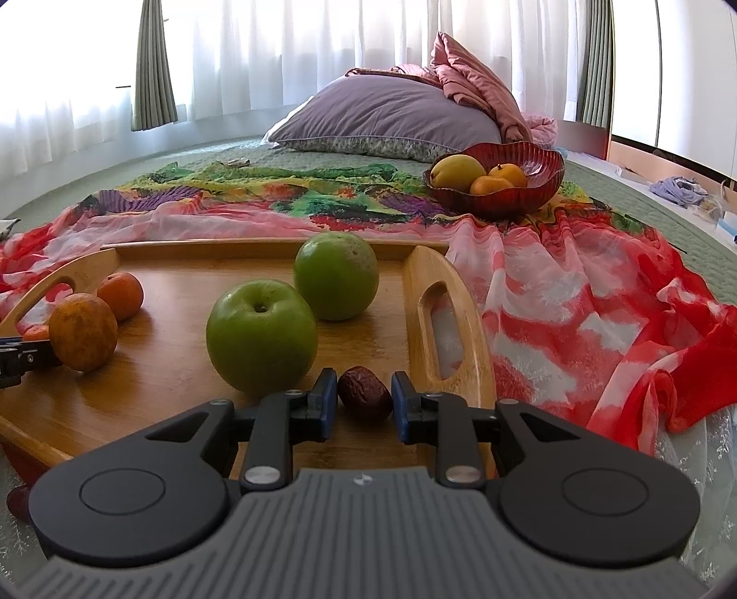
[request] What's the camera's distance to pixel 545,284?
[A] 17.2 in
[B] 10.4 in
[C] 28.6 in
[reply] B
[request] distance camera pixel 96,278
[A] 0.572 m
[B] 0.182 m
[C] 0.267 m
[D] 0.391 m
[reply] C
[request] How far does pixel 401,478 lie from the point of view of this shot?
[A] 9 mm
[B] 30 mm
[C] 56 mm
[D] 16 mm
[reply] C
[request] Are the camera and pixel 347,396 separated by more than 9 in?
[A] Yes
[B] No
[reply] B
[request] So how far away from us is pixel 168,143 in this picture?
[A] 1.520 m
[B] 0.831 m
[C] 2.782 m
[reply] A
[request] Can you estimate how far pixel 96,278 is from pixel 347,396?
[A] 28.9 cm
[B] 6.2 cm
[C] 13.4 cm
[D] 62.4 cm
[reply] A
